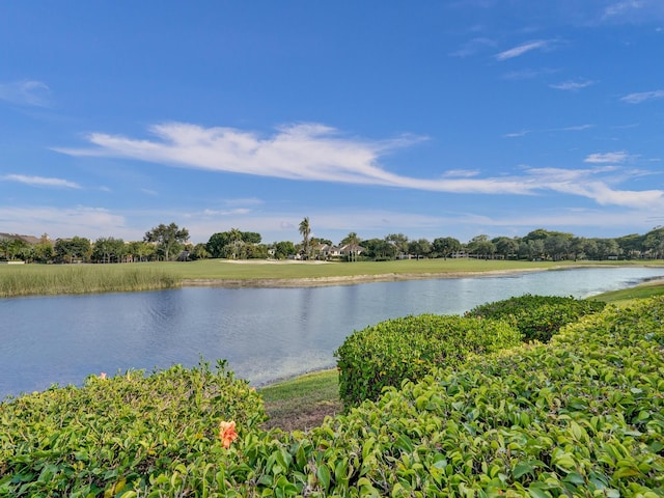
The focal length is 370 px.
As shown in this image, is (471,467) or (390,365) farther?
(390,365)

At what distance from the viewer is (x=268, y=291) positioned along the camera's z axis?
3631 cm

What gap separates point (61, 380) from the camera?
12172 millimetres

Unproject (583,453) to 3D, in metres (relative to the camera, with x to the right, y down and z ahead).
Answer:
(1.13, 0.92, 1.68)

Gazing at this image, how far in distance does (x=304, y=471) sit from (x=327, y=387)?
7.37 m

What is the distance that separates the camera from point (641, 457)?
63.7 inches

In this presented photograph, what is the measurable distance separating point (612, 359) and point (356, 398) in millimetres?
2969

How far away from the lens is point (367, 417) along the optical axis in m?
2.25

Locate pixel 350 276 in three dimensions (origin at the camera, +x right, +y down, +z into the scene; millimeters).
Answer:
(2370, 3588, 48844)

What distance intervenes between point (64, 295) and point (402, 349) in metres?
35.3

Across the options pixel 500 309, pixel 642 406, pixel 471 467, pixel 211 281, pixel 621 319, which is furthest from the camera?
pixel 211 281

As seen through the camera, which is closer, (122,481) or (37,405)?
(122,481)

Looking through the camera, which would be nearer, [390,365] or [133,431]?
[133,431]

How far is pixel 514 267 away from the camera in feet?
238

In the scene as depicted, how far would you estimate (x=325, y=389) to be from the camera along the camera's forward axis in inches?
337

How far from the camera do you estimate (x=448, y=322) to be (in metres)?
5.98

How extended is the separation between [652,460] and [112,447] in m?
2.71

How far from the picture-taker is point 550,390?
2330mm

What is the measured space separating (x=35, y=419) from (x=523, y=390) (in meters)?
3.53

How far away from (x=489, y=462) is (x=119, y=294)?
36112 mm

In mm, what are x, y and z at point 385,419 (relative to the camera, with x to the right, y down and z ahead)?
(314, 1003, 2199)

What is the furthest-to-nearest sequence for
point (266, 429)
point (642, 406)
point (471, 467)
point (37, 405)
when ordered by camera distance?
1. point (266, 429)
2. point (37, 405)
3. point (642, 406)
4. point (471, 467)

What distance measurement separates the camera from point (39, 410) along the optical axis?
295 cm
